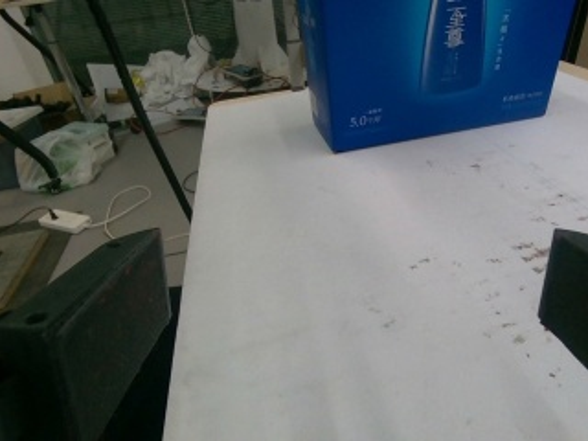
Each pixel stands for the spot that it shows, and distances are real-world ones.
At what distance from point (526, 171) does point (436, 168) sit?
76 mm

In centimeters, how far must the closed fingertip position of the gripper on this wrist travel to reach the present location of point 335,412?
11.3

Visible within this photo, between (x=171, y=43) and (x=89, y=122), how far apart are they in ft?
3.188

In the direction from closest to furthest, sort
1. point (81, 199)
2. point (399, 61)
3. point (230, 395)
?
point (230, 395), point (399, 61), point (81, 199)

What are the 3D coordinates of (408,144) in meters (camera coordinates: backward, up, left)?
(-0.411, 0.080, -0.120)

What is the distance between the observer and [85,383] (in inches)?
2.51

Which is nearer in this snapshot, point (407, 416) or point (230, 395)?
point (407, 416)

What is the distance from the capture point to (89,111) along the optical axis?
8.517 ft

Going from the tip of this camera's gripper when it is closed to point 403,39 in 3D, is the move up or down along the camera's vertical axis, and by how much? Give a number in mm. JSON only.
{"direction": "up", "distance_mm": 173}

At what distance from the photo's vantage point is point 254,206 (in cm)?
34.9

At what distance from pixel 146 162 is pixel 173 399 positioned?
84.23 inches

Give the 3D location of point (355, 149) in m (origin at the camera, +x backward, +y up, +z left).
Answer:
(-0.411, 0.073, -0.064)

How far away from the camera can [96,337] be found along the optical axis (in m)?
0.067

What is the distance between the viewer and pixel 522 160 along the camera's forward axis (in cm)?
35.4

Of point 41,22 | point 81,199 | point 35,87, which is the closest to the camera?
point 81,199

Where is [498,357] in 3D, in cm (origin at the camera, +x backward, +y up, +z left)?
(-19.7, -7.0, -10.5)

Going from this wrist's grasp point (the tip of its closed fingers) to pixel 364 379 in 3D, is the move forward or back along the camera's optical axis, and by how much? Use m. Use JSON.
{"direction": "forward", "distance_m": 0.087}

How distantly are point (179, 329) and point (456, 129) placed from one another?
1.118ft

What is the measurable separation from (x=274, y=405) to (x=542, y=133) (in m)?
0.378

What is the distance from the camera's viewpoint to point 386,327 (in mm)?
223

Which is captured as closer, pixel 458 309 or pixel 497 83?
pixel 458 309

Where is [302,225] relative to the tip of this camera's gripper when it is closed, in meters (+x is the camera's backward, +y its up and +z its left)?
(-0.205, 0.003, 0.008)

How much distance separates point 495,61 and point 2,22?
11.290 feet

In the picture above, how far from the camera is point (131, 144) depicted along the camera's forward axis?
2434 mm

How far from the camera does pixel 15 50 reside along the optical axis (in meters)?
2.879

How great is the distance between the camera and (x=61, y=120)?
8.175 feet
